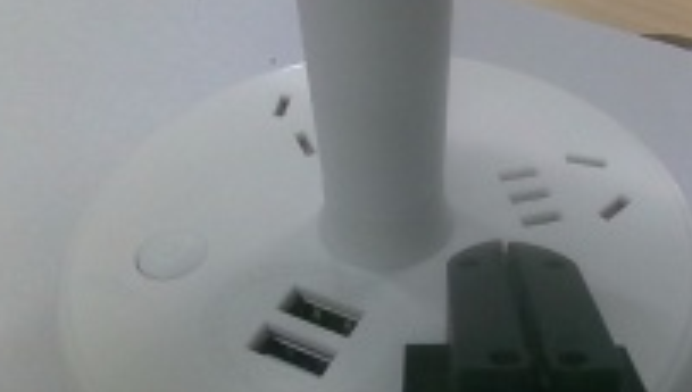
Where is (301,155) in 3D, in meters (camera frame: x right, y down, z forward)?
(-0.008, -0.008, 0.150)

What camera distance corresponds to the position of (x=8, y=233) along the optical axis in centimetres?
18.3

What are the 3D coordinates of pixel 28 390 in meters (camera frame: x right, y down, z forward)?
(-0.061, 0.038, 0.149)

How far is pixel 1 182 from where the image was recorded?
197 mm

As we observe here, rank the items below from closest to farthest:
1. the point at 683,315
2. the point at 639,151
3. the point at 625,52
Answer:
the point at 683,315
the point at 639,151
the point at 625,52

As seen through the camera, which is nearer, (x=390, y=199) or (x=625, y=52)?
(x=390, y=199)

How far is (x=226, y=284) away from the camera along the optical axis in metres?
0.13

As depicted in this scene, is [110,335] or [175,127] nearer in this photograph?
[110,335]

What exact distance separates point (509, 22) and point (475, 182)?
4.68 inches

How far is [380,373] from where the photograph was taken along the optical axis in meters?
0.11

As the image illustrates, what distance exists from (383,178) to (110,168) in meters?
0.11

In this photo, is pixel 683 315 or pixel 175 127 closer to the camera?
pixel 683 315

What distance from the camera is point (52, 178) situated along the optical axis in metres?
0.20

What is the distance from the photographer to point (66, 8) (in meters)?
0.26

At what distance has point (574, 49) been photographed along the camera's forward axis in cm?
22.8

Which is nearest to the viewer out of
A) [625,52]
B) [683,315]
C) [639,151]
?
[683,315]

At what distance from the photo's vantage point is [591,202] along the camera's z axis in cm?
13.4

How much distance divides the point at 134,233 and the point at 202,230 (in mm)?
12

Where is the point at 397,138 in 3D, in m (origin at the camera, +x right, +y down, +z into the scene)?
(0.008, -0.008, 0.110)

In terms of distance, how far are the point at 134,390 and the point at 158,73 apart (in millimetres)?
136

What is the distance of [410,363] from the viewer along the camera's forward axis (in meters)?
0.10

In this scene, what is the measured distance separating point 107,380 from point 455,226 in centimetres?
6.2

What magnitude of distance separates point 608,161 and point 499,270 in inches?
2.21
